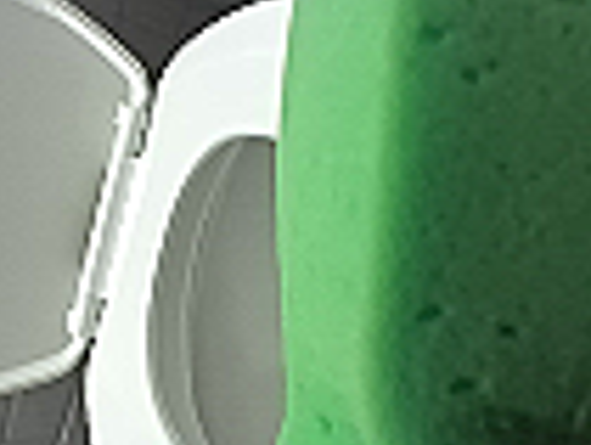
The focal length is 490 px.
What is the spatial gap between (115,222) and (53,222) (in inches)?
2.16

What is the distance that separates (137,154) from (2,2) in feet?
0.478

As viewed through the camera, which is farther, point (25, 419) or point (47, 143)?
point (25, 419)

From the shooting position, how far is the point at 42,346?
0.460 m

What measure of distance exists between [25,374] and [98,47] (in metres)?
0.285

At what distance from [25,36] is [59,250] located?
177 millimetres

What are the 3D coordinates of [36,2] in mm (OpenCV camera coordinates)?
(-199, -170, 405)

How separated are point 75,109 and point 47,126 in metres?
0.027

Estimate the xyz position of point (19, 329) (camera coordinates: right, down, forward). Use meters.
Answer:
(-0.236, 0.093, 0.453)

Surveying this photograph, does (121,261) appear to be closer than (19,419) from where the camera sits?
Yes

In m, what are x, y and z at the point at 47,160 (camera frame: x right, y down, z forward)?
(-0.208, -0.052, 0.442)

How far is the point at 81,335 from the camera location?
45.6cm

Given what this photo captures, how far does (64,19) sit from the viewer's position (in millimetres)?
413

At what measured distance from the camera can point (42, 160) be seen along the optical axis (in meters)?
0.441

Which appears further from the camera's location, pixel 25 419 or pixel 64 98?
pixel 25 419

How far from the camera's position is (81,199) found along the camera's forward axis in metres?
0.456

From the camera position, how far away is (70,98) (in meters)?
0.434

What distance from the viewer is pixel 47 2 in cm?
40.8

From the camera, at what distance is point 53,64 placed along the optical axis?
1.393ft

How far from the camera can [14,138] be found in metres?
0.431

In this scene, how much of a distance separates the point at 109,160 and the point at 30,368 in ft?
0.633
